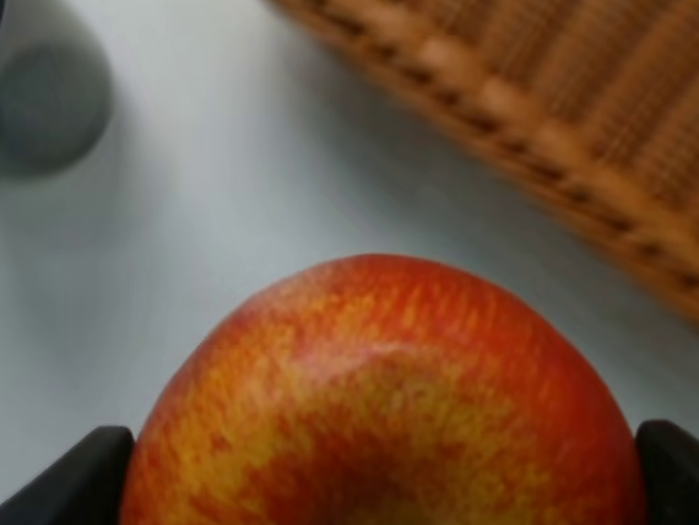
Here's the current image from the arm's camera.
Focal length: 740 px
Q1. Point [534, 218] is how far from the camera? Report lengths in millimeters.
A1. ~268 millimeters

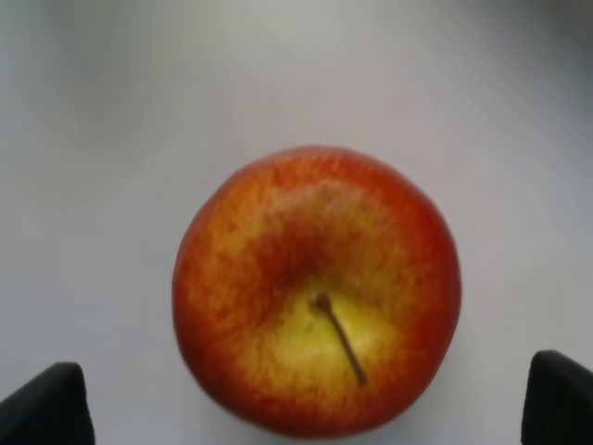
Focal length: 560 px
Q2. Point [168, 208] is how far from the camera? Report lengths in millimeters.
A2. ~198 millimeters

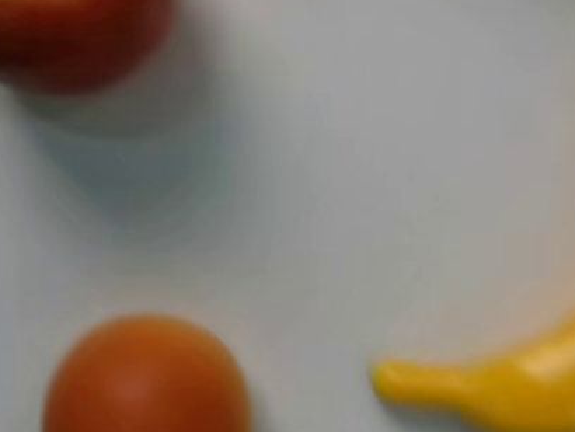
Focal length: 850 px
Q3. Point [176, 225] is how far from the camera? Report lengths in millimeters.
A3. ~295 millimeters

